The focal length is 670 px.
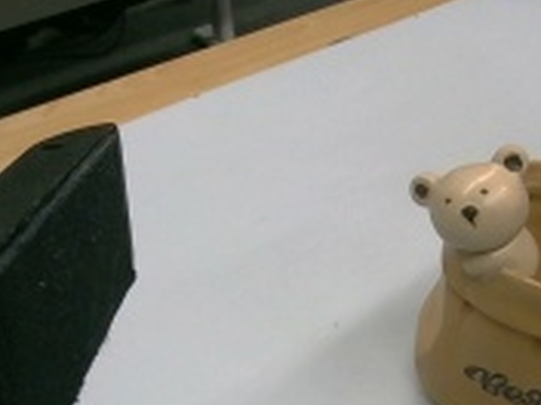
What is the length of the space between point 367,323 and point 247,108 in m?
0.193

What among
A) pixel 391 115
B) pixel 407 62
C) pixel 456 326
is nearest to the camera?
pixel 456 326

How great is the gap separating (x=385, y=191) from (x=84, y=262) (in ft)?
0.888

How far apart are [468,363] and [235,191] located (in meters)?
0.178

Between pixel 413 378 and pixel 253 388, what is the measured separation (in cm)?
6.2

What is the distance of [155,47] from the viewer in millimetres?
2003

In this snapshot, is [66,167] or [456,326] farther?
[456,326]

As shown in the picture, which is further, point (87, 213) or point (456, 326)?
point (456, 326)

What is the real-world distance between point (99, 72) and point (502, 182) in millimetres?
1836

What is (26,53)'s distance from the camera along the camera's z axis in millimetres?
2041

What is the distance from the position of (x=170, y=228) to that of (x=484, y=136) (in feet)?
0.607

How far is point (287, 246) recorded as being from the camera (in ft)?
1.053

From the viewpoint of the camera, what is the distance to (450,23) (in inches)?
19.92

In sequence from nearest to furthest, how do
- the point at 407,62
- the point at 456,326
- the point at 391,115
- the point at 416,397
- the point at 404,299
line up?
the point at 456,326 → the point at 416,397 → the point at 404,299 → the point at 391,115 → the point at 407,62

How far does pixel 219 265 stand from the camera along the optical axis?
1.034 feet

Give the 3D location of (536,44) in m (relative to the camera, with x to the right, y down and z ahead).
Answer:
(0.192, -0.114, 0.465)

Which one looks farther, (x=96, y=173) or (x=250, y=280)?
(x=250, y=280)

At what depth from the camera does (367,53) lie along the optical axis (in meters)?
0.476

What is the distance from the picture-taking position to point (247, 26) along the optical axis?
205.3cm

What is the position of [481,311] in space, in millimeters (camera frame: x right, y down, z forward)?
(64, 33, 198)

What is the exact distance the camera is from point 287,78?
1.490ft

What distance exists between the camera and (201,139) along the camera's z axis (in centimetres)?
40.3

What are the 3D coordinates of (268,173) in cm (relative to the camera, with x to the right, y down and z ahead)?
(0.0, -1.6, 37.1)
